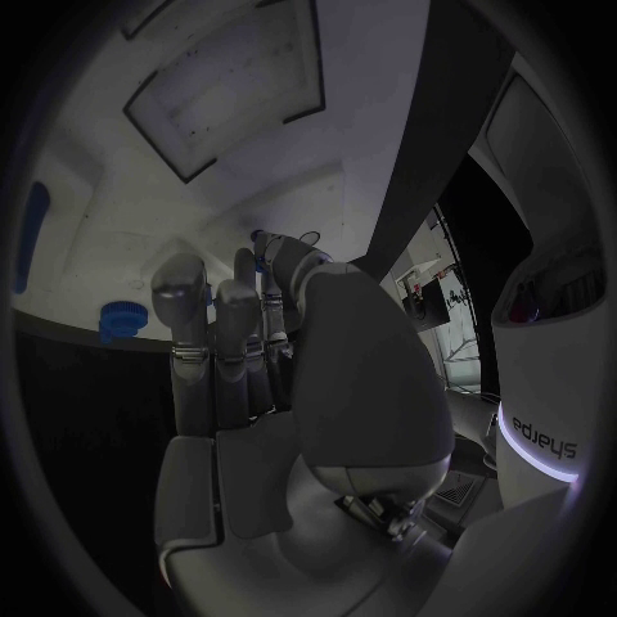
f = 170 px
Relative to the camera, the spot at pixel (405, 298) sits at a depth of 1.637 m.
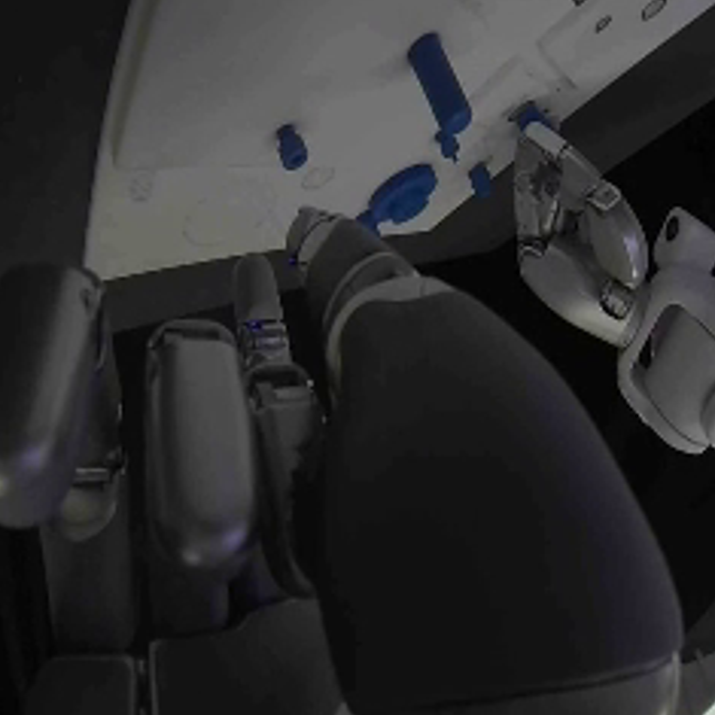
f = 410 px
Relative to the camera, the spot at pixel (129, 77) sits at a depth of 0.111 m.
